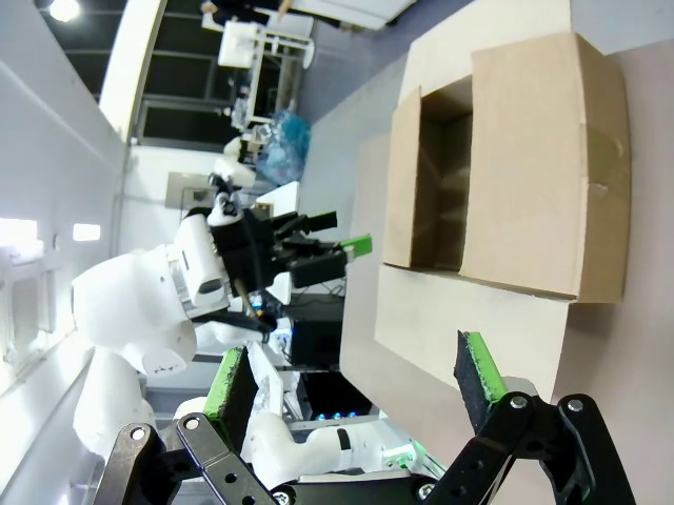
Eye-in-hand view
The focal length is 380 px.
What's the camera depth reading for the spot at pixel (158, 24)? 457 centimetres
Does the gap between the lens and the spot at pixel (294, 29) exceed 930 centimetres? nope
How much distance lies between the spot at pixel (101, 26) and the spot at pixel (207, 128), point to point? 233 centimetres
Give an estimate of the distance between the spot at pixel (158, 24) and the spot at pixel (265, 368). 532 centimetres
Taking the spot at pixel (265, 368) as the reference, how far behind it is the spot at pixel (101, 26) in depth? 188 centimetres
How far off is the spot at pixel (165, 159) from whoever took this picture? 492 centimetres
